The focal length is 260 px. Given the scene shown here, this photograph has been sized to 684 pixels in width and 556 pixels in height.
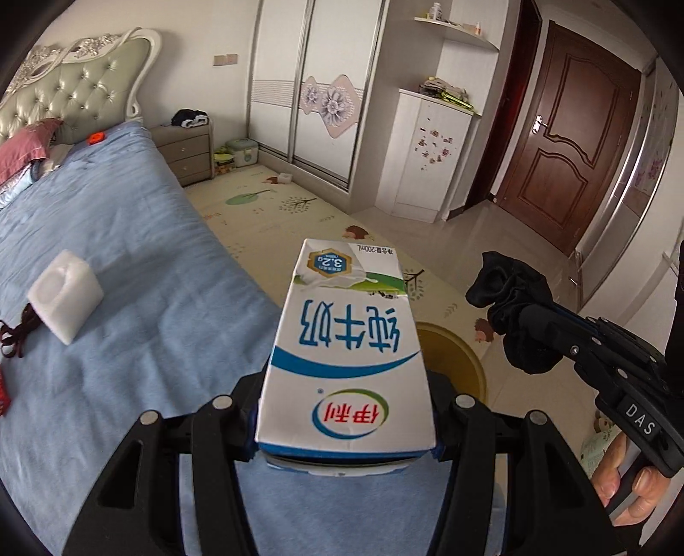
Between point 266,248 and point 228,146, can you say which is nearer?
point 266,248

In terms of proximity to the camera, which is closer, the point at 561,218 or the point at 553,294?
the point at 553,294

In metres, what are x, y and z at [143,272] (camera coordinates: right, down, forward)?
(-0.243, -0.018, 0.251)

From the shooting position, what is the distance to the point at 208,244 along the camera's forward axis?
313 millimetres

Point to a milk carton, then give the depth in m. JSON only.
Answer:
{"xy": [346, 364], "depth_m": 0.081}

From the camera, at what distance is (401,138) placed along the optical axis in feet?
3.957

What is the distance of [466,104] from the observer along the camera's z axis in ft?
3.328

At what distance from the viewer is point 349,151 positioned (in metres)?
1.264

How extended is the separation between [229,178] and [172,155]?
18.13 inches

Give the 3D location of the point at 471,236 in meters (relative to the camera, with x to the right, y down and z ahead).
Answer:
(0.814, -0.322, 1.520)

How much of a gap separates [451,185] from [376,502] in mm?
1586

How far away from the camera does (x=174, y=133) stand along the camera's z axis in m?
1.147

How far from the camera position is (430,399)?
0.241 feet

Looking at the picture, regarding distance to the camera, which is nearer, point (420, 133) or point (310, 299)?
point (310, 299)

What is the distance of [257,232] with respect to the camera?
3.840 ft

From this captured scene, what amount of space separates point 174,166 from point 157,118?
493mm

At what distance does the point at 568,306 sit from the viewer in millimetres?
1199

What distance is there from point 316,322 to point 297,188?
1618mm
